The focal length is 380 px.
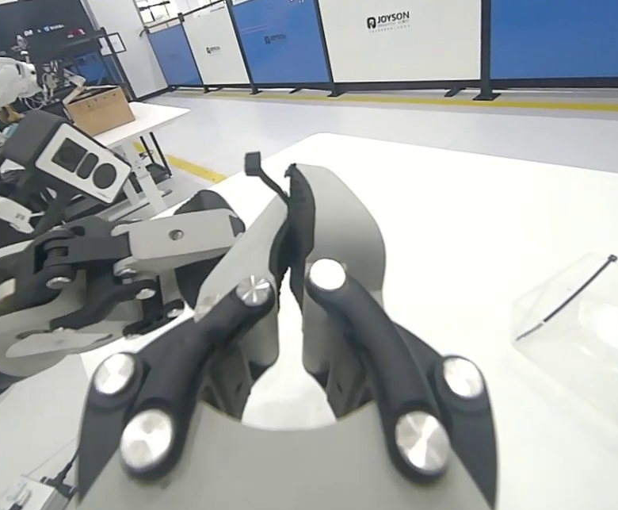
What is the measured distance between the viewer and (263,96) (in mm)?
3667

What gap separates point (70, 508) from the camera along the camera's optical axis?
3.213ft

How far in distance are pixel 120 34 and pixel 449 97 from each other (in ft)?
14.960

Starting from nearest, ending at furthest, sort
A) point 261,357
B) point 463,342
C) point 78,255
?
1. point 261,357
2. point 78,255
3. point 463,342

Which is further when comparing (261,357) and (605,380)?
(605,380)

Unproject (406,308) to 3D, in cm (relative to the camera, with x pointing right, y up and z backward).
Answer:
(9.4, -4.7, -35.6)

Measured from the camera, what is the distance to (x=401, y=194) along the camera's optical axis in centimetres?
51.0

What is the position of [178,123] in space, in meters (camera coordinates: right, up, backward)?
(-1.418, 1.465, -3.680)

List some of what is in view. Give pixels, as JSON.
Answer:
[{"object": "clear plastic sheet", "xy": [600, 320]}]

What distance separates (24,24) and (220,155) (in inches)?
122.10

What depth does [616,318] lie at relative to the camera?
30.1cm

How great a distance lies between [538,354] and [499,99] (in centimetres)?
237.5

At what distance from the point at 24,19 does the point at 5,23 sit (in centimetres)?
18.7

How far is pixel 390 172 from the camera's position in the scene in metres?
0.569

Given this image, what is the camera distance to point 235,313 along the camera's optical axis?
8.1 cm

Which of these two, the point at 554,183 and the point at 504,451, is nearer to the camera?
the point at 504,451

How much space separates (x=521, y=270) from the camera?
358 millimetres

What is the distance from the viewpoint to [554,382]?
278 millimetres
